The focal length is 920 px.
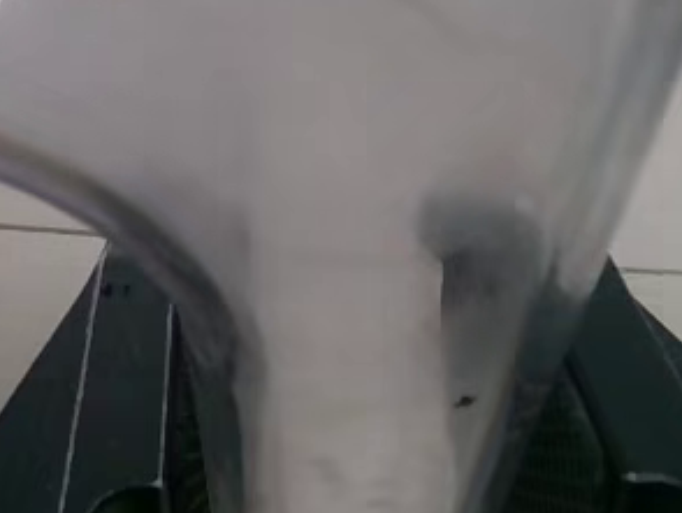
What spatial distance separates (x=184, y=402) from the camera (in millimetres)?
67

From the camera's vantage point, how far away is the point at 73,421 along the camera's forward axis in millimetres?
62

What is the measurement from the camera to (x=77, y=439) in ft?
0.20

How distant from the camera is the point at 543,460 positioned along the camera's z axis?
0.232 feet

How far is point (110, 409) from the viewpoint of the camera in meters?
0.06

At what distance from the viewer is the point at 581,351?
0.07 meters

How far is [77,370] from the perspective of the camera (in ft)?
0.21

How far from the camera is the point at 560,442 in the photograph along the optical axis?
69 millimetres

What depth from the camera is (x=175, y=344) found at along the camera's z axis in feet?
0.23
